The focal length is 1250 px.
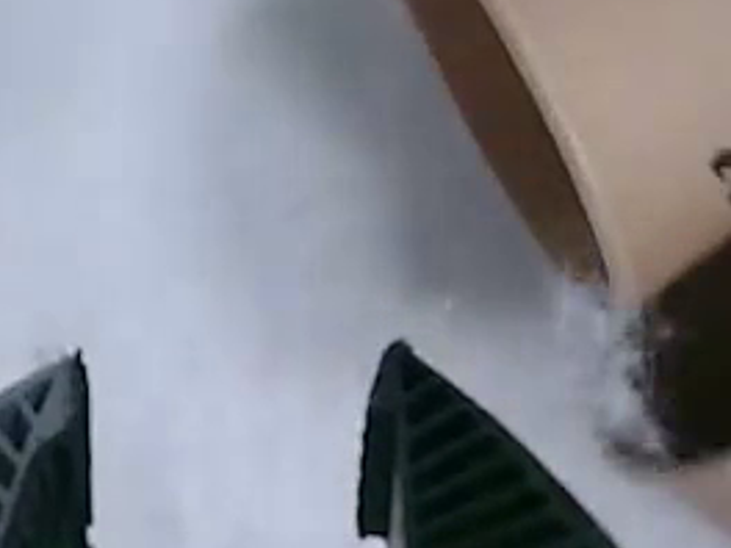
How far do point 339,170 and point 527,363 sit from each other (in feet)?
0.16

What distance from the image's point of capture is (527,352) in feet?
0.78

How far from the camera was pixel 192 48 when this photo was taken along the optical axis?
0.23 meters

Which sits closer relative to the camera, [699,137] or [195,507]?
[699,137]

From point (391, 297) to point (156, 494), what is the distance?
0.197 feet

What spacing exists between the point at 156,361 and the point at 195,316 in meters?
0.01

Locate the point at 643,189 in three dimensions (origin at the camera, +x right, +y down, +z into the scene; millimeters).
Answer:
(32, -10, 153)

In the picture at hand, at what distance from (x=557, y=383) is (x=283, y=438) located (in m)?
0.05

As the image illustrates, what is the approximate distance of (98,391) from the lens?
9.54 inches

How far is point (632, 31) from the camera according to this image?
0.488 feet

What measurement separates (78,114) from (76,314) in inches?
1.54

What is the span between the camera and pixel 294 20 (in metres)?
0.23

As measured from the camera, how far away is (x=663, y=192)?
0.15 meters

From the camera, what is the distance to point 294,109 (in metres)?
0.23

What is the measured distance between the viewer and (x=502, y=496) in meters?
0.11

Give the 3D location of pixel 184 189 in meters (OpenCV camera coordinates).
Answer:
(-0.034, -0.016, 0.236)

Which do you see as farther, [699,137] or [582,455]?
[582,455]

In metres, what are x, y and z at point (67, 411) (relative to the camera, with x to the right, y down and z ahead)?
(-0.029, 0.014, 0.122)

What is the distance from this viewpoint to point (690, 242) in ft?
0.53

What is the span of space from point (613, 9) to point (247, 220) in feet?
0.34
